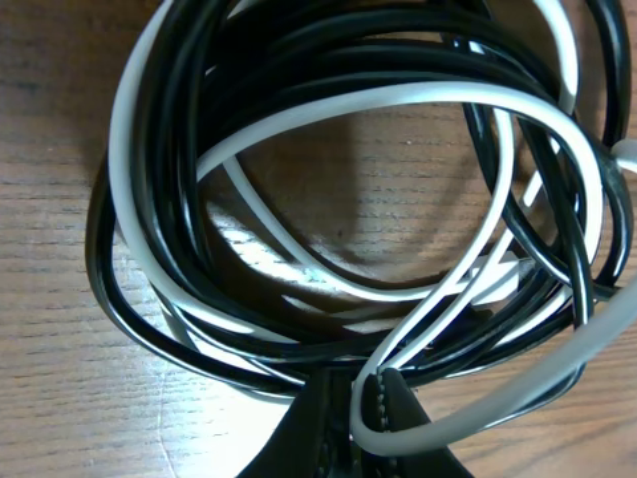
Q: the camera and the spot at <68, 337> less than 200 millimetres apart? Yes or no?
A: Yes
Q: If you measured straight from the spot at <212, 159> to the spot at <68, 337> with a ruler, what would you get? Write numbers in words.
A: Sixty-three millimetres
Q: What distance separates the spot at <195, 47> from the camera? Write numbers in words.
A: Seventy millimetres
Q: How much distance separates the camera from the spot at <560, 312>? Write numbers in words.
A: One hundred eighteen millimetres
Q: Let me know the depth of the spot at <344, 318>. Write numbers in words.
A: One hundred twenty-one millimetres
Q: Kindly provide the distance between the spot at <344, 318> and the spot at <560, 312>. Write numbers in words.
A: Sixty-two millimetres
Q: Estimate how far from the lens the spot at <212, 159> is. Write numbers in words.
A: Seventy-nine millimetres
